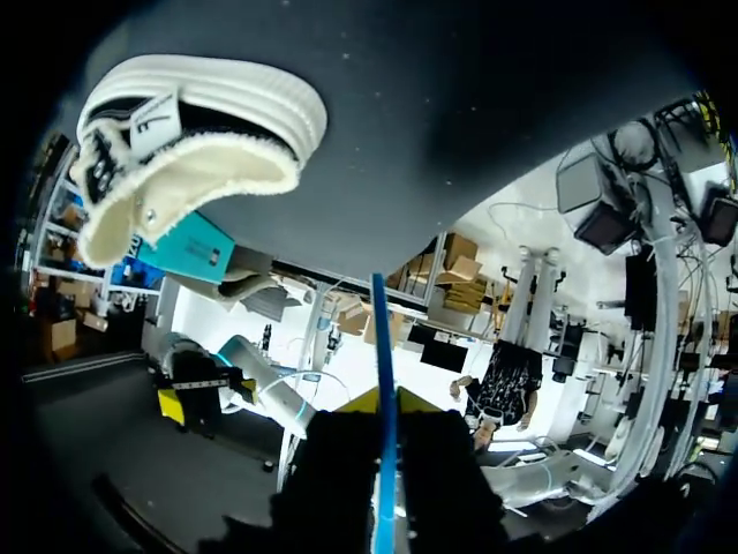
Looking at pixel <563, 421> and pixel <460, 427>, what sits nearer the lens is pixel <460, 427>.
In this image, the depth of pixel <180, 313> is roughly 2.9 metres.
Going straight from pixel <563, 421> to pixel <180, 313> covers 7.1 metres.
